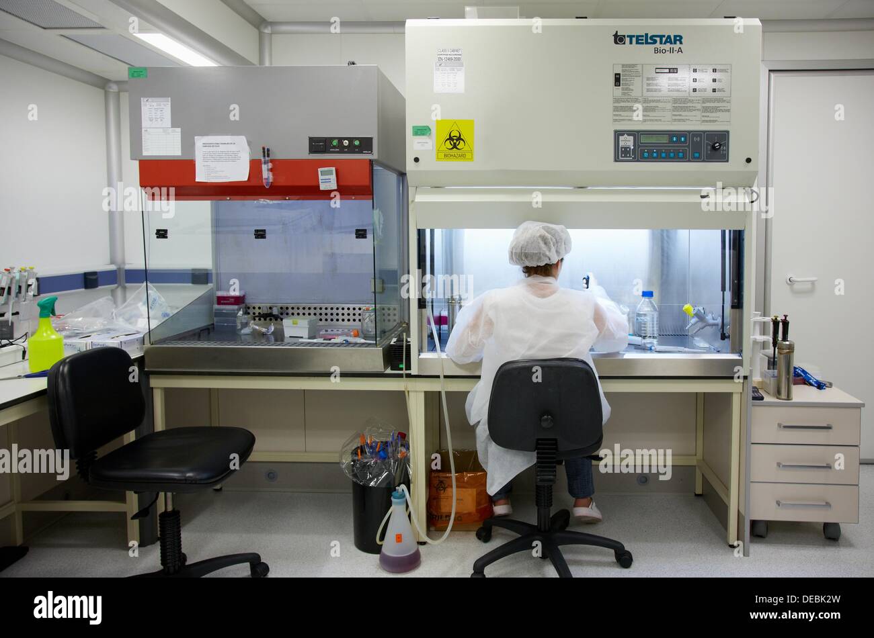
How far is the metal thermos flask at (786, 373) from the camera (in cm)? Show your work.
Edges: (786, 340), (784, 400)
True size ≈ 22.7 cm
Size in pixels = √((786 − 784)² + (400 − 340)²) = 60 px
Focal length ≈ 630 px
Depth = focal length × true size ÷ size in pixels = 630 × 22.7 ÷ 60 = 238.3 cm
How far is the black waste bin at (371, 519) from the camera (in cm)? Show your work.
Edges: (373, 486), (367, 553)
True size ≈ 25.3 cm
Size in pixels = √((373 − 367)² + (553 − 486)²) = 67 px
Depth = focal length × true size ÷ size in pixels = 630 × 25.3 ÷ 67 = 237.9 cm
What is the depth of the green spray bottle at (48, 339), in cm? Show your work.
Edges: (40, 299), (47, 371)
True size ≈ 25.5 cm
Size in pixels = √((47 − 40)² + (371 − 299)²) = 72 px
Depth = focal length × true size ÷ size in pixels = 630 × 25.5 ÷ 72 = 223.1 cm
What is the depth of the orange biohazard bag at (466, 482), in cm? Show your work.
Edges: (459, 450), (459, 530)
True size ≈ 32.4 cm
Size in pixels = 530 − 450 = 80 px
Depth = focal length × true size ÷ size in pixels = 630 × 32.4 ÷ 80 = 255.2 cm
